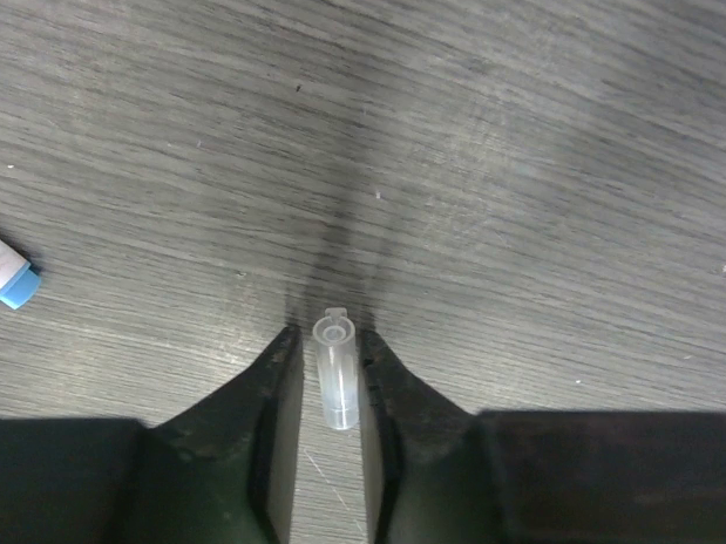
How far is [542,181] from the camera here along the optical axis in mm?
119

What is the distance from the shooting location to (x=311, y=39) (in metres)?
0.097

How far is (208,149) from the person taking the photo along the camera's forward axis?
0.110 meters

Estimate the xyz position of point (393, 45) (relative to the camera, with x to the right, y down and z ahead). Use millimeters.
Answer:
(6, -44, 99)

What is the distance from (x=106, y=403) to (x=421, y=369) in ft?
0.347

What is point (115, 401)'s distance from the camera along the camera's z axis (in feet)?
0.538

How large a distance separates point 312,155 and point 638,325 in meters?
0.107

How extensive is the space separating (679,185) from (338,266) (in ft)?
0.273

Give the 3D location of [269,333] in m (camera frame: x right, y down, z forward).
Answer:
(-0.028, 0.018, 0.147)

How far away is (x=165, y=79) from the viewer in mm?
100

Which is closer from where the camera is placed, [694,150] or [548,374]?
[694,150]

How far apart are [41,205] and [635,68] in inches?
5.28

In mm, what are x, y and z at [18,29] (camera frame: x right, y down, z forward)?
(-66, -46, 93)

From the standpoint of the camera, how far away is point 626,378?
0.165 m

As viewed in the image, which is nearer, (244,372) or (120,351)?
(244,372)

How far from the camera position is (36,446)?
1.25 inches

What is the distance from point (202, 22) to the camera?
0.309ft

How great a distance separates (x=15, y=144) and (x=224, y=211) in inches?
1.86

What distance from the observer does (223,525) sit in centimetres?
5.3

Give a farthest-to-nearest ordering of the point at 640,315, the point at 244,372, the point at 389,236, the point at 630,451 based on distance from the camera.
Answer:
the point at 640,315
the point at 389,236
the point at 244,372
the point at 630,451

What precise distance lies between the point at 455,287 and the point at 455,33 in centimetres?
6.5

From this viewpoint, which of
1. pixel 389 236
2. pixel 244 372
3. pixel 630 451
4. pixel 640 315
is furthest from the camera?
pixel 640 315
